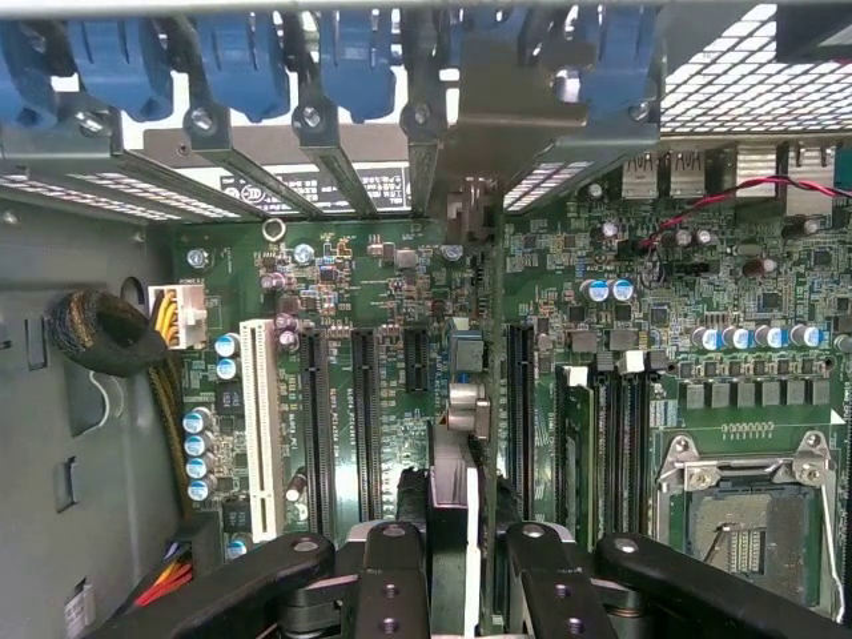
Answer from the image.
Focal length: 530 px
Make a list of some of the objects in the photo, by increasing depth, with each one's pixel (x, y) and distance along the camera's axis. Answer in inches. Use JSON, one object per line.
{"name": "blue plastic clip", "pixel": [625, 36], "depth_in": 3.2}
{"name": "blue plastic clip", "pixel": [242, 53], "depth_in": 3.2}
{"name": "blue plastic clip", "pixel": [121, 63], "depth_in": 3.2}
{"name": "blue plastic clip", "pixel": [357, 75], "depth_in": 3.3}
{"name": "black cable bundle", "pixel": [97, 330], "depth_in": 5.8}
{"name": "white power connector", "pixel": [191, 317], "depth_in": 7.4}
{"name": "green motherboard", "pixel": [694, 397], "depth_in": 8.1}

